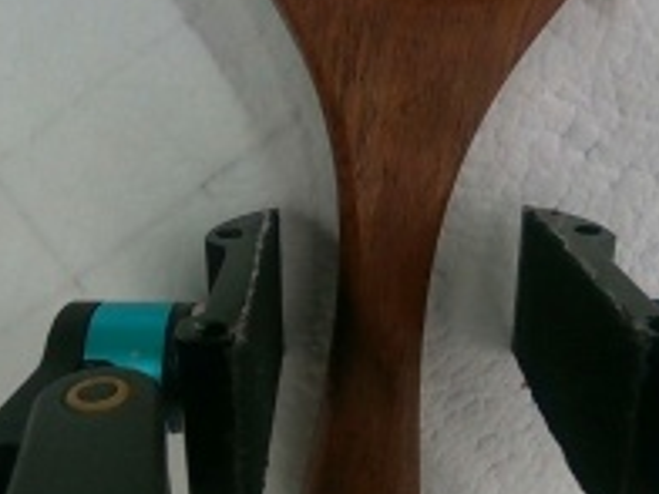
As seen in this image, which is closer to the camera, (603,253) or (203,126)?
(603,253)

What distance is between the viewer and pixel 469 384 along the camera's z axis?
110 mm

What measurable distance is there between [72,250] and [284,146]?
0.113ft

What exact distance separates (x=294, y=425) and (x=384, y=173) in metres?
0.047

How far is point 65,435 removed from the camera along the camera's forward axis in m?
0.060

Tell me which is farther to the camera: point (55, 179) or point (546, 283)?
point (55, 179)

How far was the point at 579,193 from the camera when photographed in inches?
4.13

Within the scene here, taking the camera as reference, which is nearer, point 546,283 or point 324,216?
point 546,283

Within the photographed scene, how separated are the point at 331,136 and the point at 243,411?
0.032m

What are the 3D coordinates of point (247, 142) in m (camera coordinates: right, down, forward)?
(-0.012, -0.015, 0.103)

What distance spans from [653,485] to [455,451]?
0.045 metres

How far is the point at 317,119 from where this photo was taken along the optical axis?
0.103 m

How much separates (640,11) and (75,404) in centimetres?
8.8

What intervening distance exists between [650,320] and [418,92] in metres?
0.033

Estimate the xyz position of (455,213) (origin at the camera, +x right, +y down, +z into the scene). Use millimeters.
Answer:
(18, -5, 106)

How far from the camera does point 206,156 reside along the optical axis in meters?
0.104

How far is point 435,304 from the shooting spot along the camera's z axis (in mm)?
108

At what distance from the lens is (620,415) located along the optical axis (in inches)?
2.68

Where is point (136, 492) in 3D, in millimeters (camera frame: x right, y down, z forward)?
(-14, 18, 55)

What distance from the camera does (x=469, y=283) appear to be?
0.353 feet

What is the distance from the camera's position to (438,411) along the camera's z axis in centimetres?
11.0
